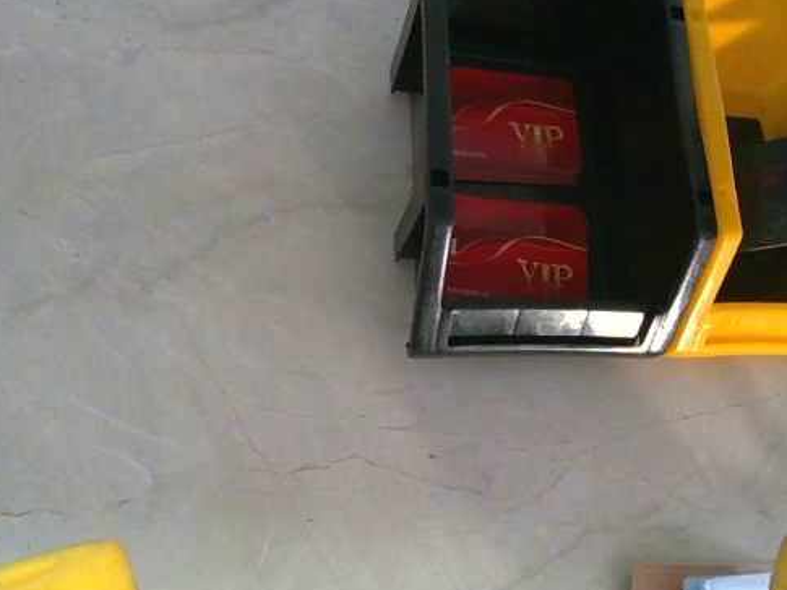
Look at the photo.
With sorted(objs, key=lambda o: -o.x), would the flat plastic cards at <520, 125> appear before or after a detection at the image's centre column?
1: before
2: after
1: before
Which side of the image centre has room free of the black plastic bin at <537, 324>, left or right?
1: right
2: left
2: left
